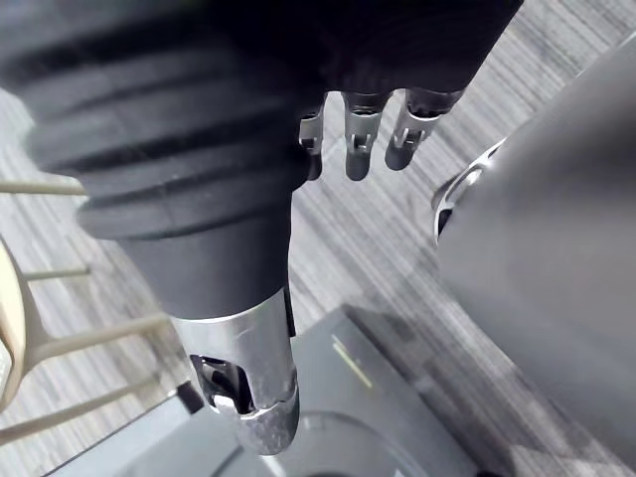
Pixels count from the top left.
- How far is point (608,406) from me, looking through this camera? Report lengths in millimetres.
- 151 mm.
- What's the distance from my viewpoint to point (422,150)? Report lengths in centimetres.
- 55.9 cm.
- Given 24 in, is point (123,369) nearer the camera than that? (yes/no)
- No.
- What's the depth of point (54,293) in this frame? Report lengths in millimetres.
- 1020 mm.
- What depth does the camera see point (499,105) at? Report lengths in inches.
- 20.1 in.
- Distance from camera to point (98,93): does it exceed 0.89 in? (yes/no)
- Yes.
